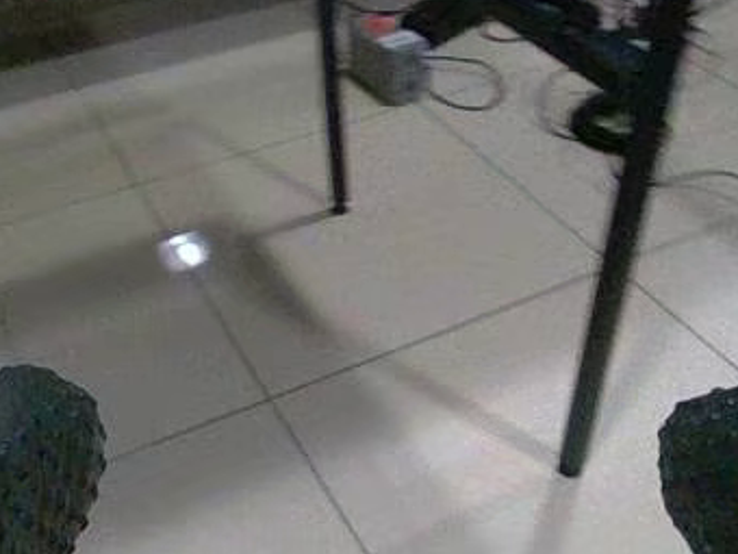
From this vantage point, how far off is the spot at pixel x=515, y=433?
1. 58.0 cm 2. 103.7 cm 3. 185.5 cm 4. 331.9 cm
2
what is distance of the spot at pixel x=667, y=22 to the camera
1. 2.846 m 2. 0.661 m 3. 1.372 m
2
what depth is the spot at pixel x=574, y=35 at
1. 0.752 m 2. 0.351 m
1
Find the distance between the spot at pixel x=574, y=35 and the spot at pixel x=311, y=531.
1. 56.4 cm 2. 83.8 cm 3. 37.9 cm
1
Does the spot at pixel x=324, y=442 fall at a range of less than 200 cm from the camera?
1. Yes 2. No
1
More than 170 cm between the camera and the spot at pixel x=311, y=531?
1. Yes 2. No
2
